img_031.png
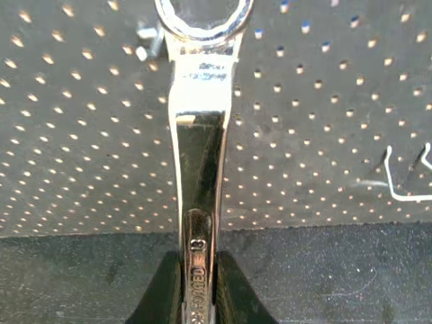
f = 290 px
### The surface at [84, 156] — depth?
9.5 inches.

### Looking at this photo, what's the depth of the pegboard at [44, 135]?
8.7 inches.

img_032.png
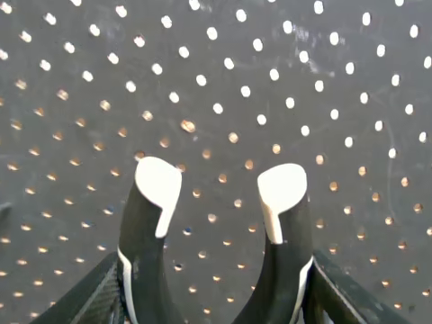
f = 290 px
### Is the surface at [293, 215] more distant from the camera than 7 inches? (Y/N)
N.

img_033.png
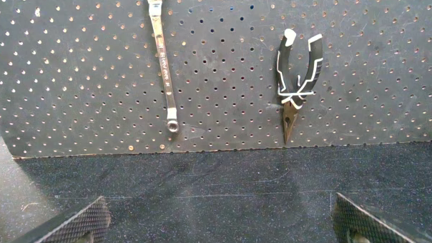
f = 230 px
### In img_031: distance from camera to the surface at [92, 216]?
12.3 inches.

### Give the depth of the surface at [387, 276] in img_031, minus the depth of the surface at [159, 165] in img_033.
-2.4 inches.

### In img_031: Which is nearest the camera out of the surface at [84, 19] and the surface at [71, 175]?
The surface at [84, 19].

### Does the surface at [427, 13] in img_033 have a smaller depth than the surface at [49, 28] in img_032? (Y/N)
N.

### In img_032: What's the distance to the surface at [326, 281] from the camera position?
2.9 inches.

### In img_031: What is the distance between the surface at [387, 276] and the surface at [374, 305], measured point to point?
1.3 inches.

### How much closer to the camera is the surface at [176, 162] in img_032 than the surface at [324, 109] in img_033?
6.9 inches.

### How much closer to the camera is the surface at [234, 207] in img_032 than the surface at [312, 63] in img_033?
4.0 inches.

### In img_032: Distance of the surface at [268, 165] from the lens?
6.9 inches.

